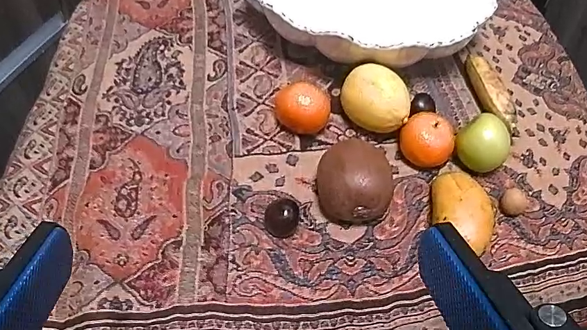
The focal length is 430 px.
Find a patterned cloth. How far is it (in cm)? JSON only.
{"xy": [146, 188], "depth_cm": 32.8}
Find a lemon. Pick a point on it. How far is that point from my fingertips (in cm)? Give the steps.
Where the fingertips would meet: at (243, 216), depth ≈ 13.1 cm
Lemon: at (376, 98), depth ≈ 33.2 cm
Ahead = object depth − fingertip depth = 33.2 − 13.1 = 20.1 cm
Right of the fingertips ≈ 10.6 cm
Down from the fingertips ≈ -4.1 cm
Distance = √(ahead² + right² + down²) = √(20.1² + 10.6² + (-4.1)²) = 23.1 cm
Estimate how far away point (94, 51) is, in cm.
44.5
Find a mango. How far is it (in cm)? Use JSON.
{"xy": [458, 201], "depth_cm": 27.9}
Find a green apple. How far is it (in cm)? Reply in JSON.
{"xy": [483, 141], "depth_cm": 30.7}
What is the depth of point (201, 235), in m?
0.309
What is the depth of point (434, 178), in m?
0.328
